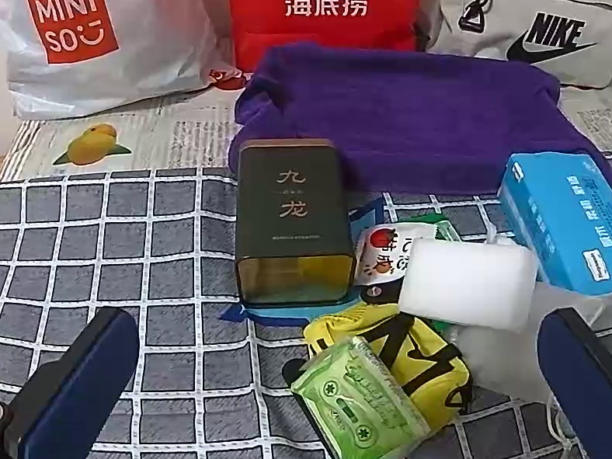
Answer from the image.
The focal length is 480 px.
Q: What's the length of the vector from the white foam block located at (457, 282) to the white Miniso bag located at (103, 22)?
A: 396mm
Q: What's the length of the vector from the green tissue pack located at (370, 425) to the purple towel located at (409, 121)?
A: 349mm
Q: How much jaw opening does the white foam block require?
A: 50mm
Q: At what distance from the camera does the purple towel appear?
A: 519mm
